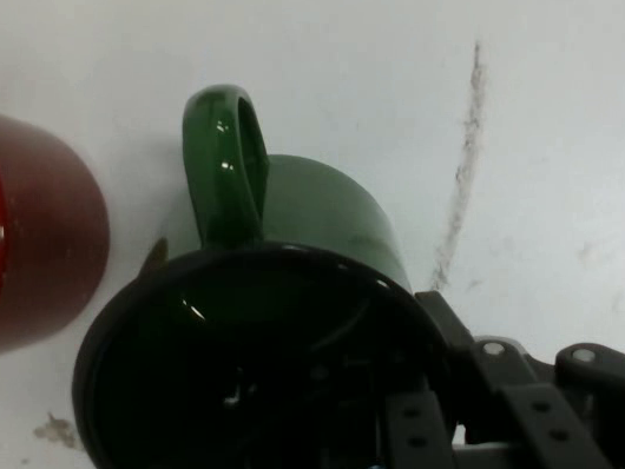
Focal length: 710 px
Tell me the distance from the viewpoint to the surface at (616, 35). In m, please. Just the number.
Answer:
0.254
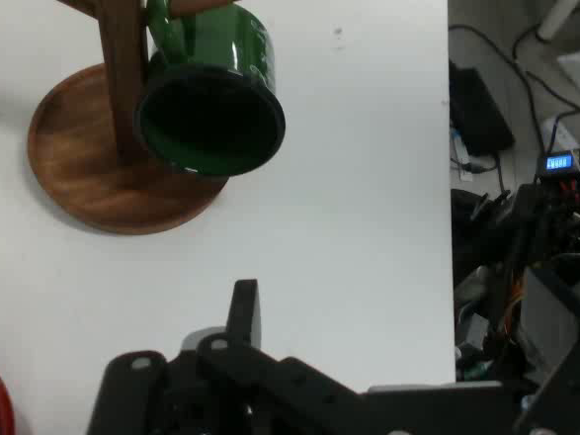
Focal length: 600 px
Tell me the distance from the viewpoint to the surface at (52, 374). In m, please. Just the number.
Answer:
0.364
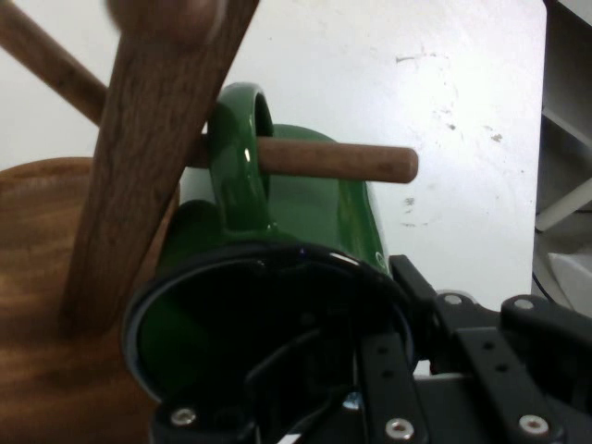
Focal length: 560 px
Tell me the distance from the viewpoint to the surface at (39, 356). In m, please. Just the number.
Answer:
0.232
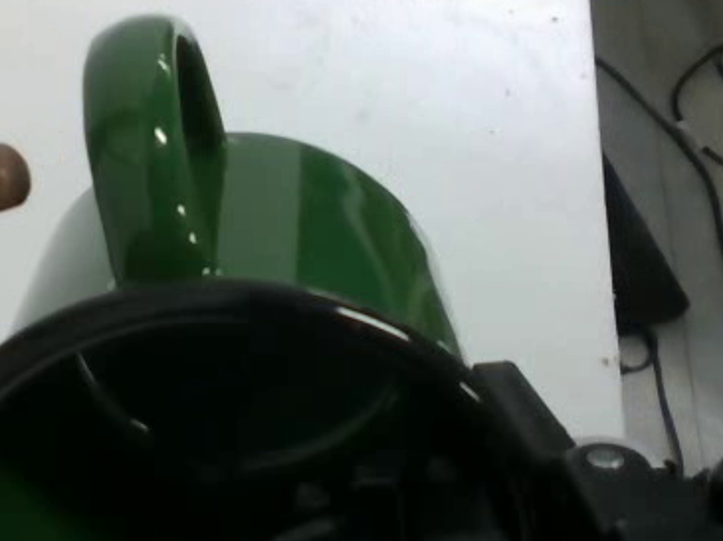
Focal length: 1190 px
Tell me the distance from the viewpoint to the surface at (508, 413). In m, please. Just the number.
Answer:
0.168
